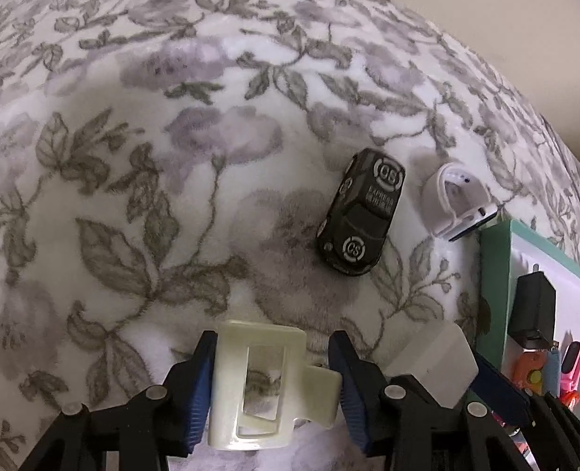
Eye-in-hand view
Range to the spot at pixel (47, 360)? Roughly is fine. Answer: 0.10 meters
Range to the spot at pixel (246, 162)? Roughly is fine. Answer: 0.15 meters
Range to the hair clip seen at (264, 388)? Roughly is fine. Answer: 0.12 meters
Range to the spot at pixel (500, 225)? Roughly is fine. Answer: 0.16 meters
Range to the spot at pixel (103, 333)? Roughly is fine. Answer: 0.11 meters
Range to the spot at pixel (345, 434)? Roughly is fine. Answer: 0.12 meters
